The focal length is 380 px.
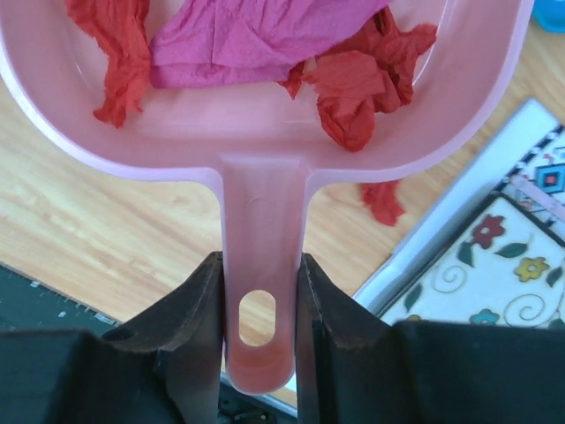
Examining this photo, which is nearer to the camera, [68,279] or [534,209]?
[68,279]

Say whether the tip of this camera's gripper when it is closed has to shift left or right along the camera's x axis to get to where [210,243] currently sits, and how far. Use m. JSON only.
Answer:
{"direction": "left", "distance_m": 0.059}

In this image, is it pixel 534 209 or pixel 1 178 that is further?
pixel 534 209

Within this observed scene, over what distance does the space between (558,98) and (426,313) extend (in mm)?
252

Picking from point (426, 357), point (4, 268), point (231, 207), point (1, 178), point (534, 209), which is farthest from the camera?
point (534, 209)

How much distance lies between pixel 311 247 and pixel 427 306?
5.92 inches

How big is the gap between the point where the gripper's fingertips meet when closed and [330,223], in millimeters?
256

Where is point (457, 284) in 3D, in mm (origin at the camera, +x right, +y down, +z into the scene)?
(192, 80, 428)

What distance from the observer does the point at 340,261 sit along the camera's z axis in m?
0.415

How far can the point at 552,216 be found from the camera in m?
0.420

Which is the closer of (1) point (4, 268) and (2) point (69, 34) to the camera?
(2) point (69, 34)

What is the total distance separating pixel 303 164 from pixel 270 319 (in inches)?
13.90

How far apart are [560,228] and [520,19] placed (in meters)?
0.413

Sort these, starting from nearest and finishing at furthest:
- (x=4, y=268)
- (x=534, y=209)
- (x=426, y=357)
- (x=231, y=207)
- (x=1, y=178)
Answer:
(x=426, y=357) → (x=231, y=207) → (x=1, y=178) → (x=4, y=268) → (x=534, y=209)

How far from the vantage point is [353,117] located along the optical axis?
116 millimetres

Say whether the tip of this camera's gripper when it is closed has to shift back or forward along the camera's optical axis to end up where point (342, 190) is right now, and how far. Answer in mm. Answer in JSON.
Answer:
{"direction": "forward", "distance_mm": 235}

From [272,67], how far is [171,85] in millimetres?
32

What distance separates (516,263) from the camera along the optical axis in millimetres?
426

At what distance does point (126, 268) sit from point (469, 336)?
0.398 meters

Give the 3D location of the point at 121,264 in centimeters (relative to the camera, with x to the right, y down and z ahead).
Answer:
(-16.8, 5.5, 38.4)

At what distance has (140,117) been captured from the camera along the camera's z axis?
0.121 m

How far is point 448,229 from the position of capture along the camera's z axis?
0.410m

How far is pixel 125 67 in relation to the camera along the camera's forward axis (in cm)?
10.9

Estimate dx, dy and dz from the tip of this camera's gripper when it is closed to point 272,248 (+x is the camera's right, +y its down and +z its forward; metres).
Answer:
(0.013, -0.006, -0.031)

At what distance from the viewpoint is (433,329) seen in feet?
0.116

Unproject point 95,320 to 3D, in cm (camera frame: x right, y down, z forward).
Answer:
(-20.6, 11.9, 40.3)

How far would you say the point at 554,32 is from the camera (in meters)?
0.351
